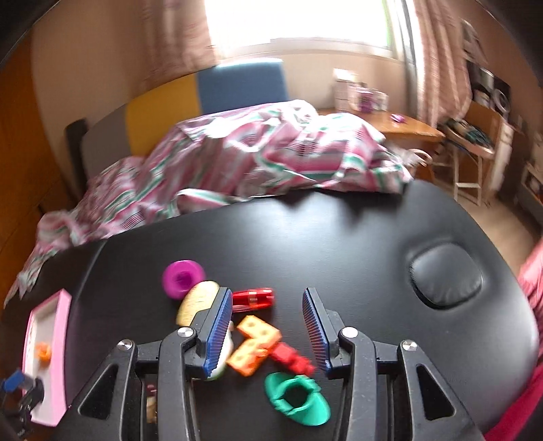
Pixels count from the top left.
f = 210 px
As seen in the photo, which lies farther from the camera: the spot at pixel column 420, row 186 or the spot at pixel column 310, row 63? spot at pixel column 310, row 63
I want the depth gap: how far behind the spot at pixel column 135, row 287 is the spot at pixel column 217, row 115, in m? 0.352
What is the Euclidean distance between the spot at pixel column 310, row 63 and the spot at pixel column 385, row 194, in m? 0.987
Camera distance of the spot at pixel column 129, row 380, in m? 0.047
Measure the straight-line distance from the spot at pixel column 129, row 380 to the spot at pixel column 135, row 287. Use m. 0.321
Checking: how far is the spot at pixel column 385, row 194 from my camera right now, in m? 0.379
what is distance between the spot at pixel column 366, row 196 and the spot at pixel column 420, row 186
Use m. 0.167
